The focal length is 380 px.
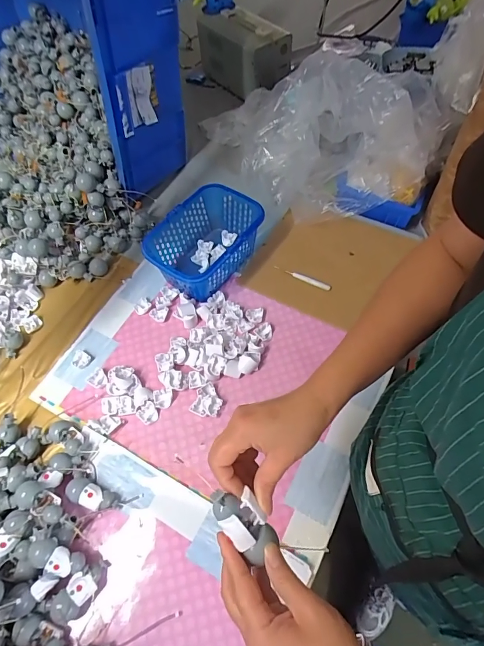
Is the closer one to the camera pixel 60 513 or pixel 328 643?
pixel 328 643

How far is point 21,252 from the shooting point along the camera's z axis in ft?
2.528

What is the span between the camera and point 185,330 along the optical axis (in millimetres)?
735

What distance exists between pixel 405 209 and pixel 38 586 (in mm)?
904

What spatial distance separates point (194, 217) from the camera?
79.7cm

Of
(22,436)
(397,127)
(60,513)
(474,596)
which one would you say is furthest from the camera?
(397,127)

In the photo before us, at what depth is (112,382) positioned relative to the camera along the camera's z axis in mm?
656

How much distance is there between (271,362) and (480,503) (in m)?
0.438

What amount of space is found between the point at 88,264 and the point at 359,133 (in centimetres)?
63.4

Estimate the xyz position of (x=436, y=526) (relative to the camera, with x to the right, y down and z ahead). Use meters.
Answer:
(0.178, 0.186, 0.348)

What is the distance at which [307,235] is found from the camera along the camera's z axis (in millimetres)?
803

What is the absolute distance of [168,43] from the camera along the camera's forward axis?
2.409ft

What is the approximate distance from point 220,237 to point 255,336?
11.07 inches

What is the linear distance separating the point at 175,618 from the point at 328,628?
32.3cm

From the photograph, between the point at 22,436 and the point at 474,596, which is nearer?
the point at 474,596

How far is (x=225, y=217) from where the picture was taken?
0.824 m

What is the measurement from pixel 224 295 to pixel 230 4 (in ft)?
2.779

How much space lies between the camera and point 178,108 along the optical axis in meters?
0.869

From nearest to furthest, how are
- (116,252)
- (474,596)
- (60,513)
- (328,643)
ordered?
(328,643) < (474,596) < (60,513) < (116,252)

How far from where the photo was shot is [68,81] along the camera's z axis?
0.761 meters

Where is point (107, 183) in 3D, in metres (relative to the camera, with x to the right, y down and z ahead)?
(-0.275, -0.286, 0.781)

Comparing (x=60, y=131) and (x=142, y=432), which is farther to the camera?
(x=60, y=131)

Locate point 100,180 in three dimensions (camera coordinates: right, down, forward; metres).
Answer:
(-0.288, -0.290, 0.777)
